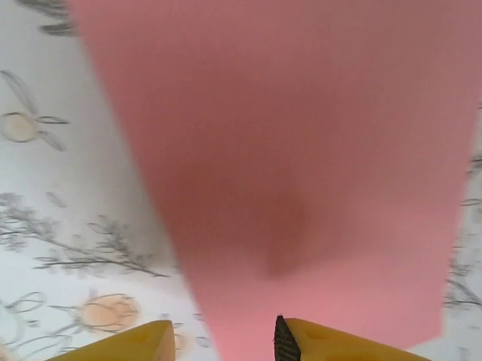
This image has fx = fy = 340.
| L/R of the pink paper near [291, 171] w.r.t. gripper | Right |
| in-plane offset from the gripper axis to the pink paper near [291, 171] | Right by 20mm / up by 37mm |
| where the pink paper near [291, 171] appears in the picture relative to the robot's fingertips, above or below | Above |
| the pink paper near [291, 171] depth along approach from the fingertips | 30mm |
